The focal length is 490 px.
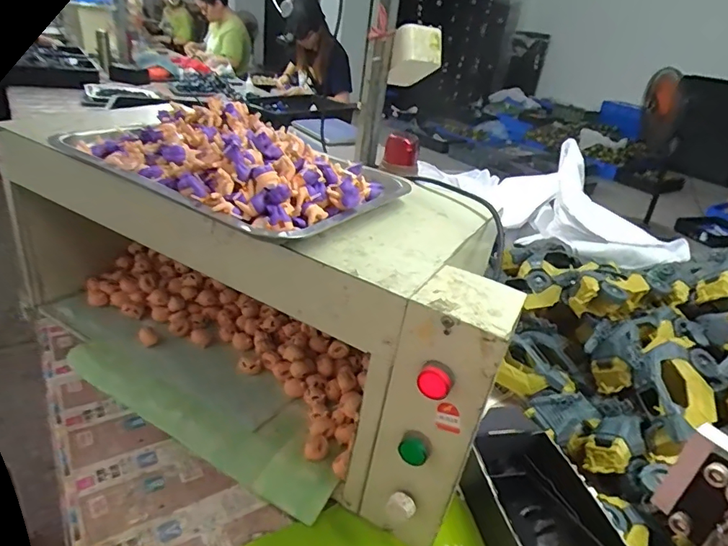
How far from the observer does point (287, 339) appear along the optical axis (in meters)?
0.731

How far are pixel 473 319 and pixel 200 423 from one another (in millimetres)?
394

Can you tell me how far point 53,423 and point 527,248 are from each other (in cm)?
77.2

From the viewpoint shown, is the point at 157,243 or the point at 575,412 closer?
the point at 157,243

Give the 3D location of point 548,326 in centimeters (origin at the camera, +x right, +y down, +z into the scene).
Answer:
(27.9, 8.1, 73.7)

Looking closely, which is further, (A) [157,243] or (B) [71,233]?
(B) [71,233]

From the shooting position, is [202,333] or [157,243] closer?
[157,243]

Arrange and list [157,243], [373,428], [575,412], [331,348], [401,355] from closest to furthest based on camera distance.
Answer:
[401,355]
[373,428]
[157,243]
[575,412]
[331,348]

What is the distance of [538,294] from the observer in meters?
0.774

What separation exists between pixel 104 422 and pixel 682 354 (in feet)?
2.344

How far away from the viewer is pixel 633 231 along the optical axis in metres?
0.916

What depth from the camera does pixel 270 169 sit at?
453 millimetres

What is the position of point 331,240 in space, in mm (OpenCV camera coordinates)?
(-32, -31, 471)

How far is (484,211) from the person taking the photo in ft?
1.919

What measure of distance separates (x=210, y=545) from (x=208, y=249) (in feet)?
0.973

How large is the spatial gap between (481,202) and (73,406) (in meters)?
0.566

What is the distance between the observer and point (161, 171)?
0.489m

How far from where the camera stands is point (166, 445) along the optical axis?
578 mm

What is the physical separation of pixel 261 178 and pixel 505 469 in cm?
43.4

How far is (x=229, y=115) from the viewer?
1.873 ft

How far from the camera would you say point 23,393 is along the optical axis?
62.91 inches

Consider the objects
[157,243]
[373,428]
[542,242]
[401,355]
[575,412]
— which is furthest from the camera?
[542,242]

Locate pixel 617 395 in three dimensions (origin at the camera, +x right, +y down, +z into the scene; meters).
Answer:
(0.325, 0.157, 0.625)
